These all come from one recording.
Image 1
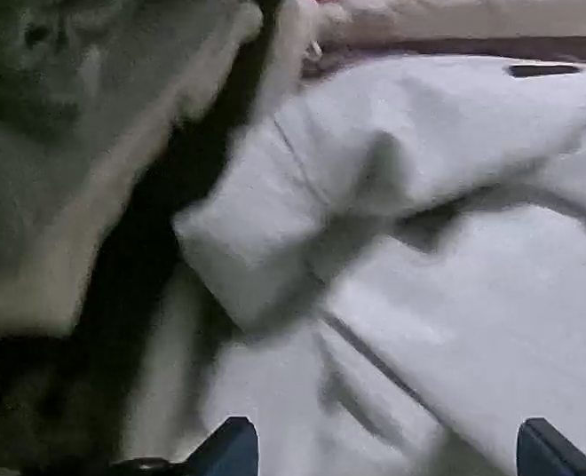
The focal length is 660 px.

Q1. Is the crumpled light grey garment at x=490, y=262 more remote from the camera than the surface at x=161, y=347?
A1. nope

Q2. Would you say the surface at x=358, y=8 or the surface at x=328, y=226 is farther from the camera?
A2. surface at x=358, y=8

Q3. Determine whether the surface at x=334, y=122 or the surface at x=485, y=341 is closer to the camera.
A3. surface at x=485, y=341

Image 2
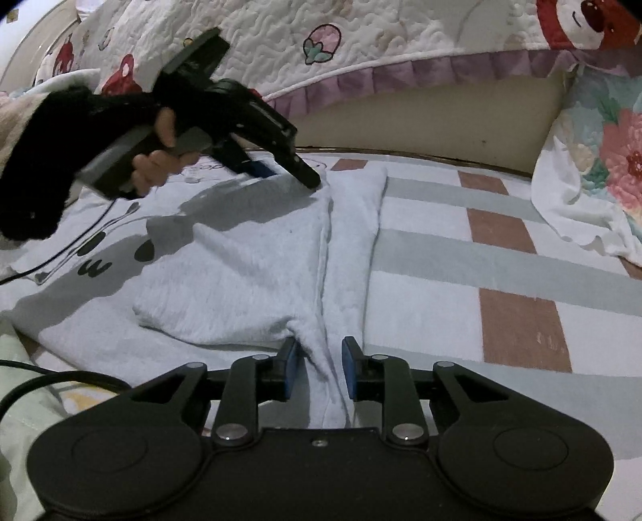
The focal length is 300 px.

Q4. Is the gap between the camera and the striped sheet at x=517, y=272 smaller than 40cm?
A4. yep

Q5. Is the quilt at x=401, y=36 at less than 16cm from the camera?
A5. nope

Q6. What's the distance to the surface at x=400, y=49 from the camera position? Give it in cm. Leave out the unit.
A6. 33.0

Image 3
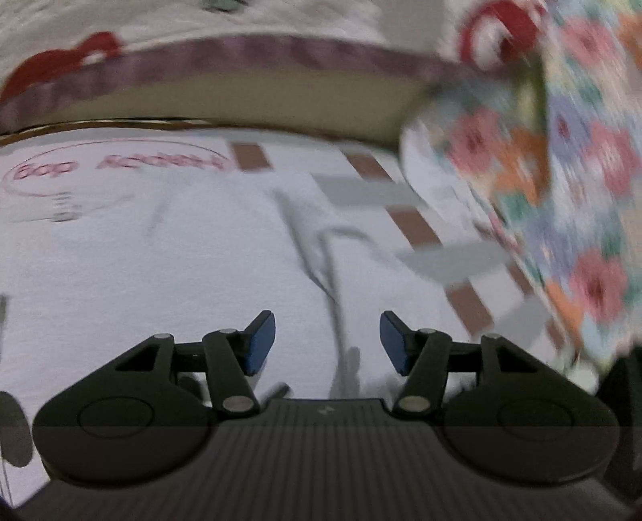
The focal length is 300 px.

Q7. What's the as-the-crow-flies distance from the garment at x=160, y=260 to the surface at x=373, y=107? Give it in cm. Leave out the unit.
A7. 41.3

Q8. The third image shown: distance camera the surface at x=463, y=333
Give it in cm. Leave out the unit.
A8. 28.6

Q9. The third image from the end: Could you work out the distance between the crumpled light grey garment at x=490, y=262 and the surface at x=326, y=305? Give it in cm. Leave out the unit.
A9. 5.4

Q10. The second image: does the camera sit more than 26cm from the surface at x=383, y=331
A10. nope

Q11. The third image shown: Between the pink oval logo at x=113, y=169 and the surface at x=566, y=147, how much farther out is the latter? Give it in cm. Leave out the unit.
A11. 17.8

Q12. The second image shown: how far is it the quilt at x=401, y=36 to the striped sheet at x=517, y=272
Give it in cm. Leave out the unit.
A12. 36.6

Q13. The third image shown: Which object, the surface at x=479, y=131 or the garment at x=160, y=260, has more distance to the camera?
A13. surface at x=479, y=131

